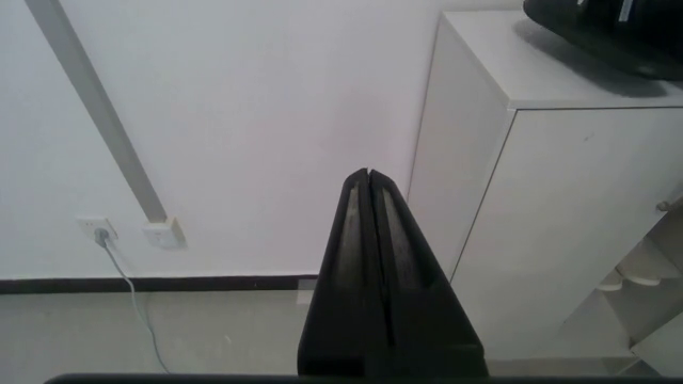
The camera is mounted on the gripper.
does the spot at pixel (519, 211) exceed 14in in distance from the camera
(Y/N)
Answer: Y
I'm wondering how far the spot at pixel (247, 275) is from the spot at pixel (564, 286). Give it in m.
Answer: I get 0.804m.
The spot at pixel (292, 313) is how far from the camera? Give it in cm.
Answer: That's 104.6cm.
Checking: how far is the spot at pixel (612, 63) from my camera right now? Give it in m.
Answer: About 0.354m from the camera.
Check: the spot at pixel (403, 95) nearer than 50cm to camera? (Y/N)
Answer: N
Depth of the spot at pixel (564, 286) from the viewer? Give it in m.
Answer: The camera is 0.604m from the spot at pixel (564, 286).
